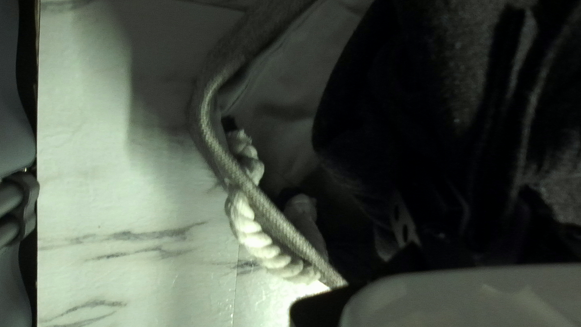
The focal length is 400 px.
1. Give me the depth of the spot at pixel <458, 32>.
119 millimetres
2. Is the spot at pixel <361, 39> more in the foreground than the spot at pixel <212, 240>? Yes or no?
yes
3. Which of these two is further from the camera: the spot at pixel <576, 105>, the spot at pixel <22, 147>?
the spot at pixel <22, 147>
